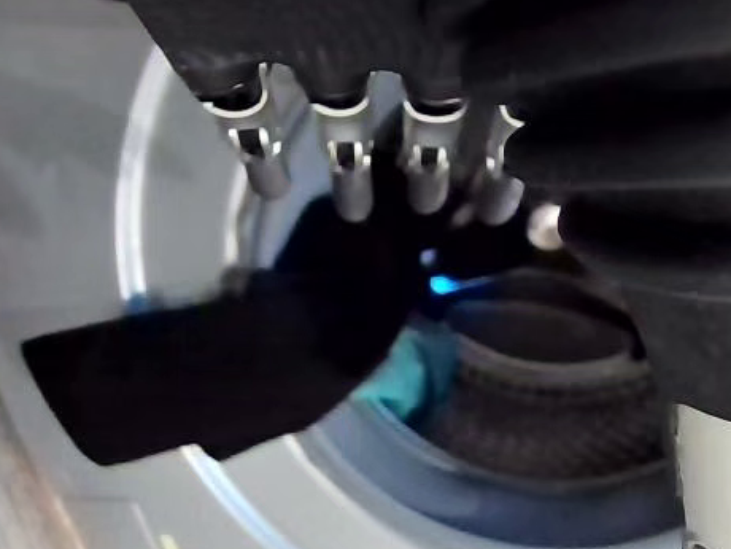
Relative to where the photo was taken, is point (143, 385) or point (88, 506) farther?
point (88, 506)

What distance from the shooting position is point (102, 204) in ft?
0.992

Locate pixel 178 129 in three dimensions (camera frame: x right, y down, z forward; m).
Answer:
(-0.103, -0.079, 0.278)

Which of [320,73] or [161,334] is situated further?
[161,334]

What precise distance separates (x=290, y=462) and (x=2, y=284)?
0.247 m

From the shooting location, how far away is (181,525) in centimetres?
35.6

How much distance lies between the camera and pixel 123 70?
0.276 m

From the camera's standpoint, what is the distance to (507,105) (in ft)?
0.242

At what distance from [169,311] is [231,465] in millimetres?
109

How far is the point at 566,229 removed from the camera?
79 millimetres

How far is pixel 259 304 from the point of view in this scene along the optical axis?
287 millimetres

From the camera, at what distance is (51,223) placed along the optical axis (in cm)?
32.6

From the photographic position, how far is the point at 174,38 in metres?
0.084

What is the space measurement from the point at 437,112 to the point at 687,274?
70mm

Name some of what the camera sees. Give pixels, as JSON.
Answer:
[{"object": "teal cloth", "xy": [409, 374]}]

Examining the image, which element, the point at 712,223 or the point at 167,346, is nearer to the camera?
the point at 712,223

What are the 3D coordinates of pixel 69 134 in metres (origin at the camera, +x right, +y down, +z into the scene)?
(-0.174, -0.082, 0.302)

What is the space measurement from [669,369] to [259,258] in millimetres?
239
